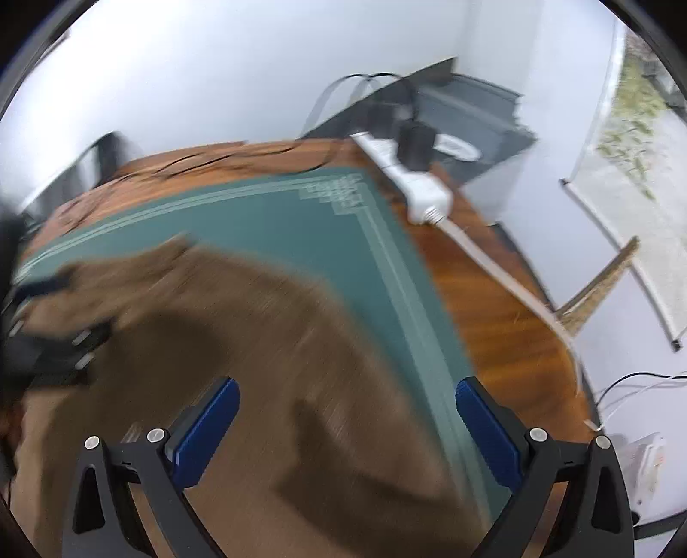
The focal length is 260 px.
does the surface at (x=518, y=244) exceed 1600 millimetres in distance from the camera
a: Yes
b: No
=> b
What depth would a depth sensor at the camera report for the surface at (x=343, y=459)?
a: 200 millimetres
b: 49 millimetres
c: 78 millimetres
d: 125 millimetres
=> d
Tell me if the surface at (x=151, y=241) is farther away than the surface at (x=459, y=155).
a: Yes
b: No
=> b
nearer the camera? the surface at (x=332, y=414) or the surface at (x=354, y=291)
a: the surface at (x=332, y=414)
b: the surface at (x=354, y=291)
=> a
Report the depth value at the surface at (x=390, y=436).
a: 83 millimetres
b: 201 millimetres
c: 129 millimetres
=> c
